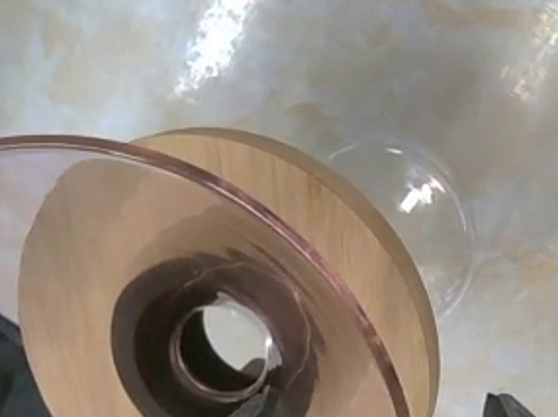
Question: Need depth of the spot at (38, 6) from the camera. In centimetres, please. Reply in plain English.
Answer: The spot at (38, 6) sits 37.7 cm from the camera.

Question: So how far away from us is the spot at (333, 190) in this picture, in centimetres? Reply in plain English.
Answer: The spot at (333, 190) sits 18.0 cm from the camera.

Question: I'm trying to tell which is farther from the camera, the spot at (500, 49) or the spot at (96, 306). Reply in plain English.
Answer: Of the spot at (500, 49) and the spot at (96, 306), the more remote from the camera is the spot at (500, 49).

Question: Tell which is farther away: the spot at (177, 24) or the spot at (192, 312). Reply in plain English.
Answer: Of the spot at (177, 24) and the spot at (192, 312), the one farther from the camera is the spot at (177, 24).

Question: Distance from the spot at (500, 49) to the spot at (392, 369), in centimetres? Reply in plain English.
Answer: Measured in 3D, the distance from the spot at (392, 369) to the spot at (500, 49) is 16.2 cm.

